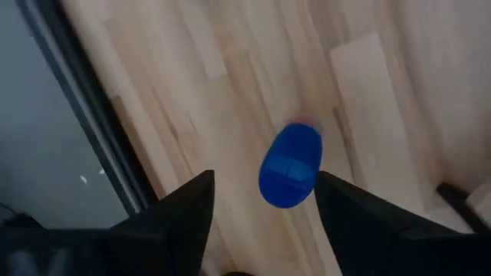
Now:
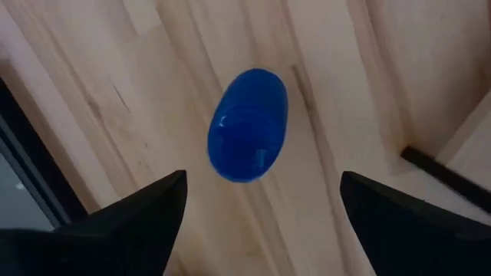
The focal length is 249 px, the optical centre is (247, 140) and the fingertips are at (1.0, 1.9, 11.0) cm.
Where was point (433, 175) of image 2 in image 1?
[463, 214]
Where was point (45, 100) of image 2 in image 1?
[140, 124]
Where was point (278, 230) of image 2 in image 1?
[315, 245]
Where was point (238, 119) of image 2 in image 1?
[281, 165]
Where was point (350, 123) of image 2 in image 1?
[386, 158]
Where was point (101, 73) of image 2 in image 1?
[181, 108]
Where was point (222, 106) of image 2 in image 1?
[271, 153]
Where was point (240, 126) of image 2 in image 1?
[283, 171]
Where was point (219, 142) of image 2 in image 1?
[267, 180]
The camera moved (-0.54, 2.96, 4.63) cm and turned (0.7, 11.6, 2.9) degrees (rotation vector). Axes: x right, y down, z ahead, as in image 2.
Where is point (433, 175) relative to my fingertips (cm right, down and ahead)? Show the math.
Same point in image 1: (463, 214)
Lens distortion: small
Corrected for the turn = (463, 214) rotated by (-0.7, -11.6, -2.9) degrees = (390, 199)
Disparity in x = 390 - 433 = -43 px
Pixels from centre = 390 - 247 = 143 px
Depth = (focal length * move right - pixels from centre * move ahead) / disparity = (249 * (-0.54) - 143 * 4.63) / (-43) = (-134.46 - 662.09) / (-43) = -796.55 / (-43) = 18.5 cm
Right of the camera ~ 14.0 cm
Down from the camera ~ 2.7 cm
Offset = (right, down, depth) - fingertips = (14.0, 2.7, 18.5) - (1.0, 1.9, 11.0) = (13.0, 0.8, 7.5) cm
If I closed now, would that point be between the fingertips? no
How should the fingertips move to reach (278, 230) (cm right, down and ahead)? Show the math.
Same point in image 1: (315, 245)
Lens distortion: small, but the shift is too small to rely on once the turn is undone
Depth ~ 24.7 cm
Right of the camera = (x - centre x) * depth / focal length = (278 - 247) * 24.7 / 249 = 3.1 cm
Down from the camera = (y - centre y) * depth / focal length = (230 - 140) * 24.7 / 249 = 8.9 cm
Offset = (right, down, depth) - fingertips = (3.1, 8.9, 24.7) - (1.0, 1.9, 11.0) = (2.1, 7.0, 13.7) cm
If I closed now, would that point be between the fingertips? no
